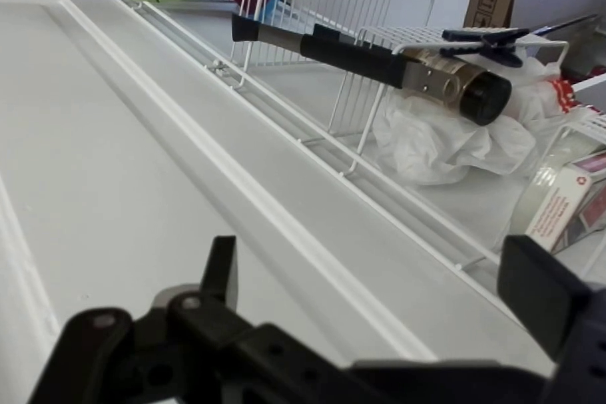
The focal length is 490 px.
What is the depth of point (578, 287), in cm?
12.6
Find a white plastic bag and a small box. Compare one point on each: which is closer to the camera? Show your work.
White plastic bag: at (431, 144), depth: about 42.0 cm
Small box: at (589, 194), depth: about 28.8 cm
Comparison: 28.8 < 42.0
Answer: small box
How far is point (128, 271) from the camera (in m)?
0.306
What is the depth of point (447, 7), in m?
1.279
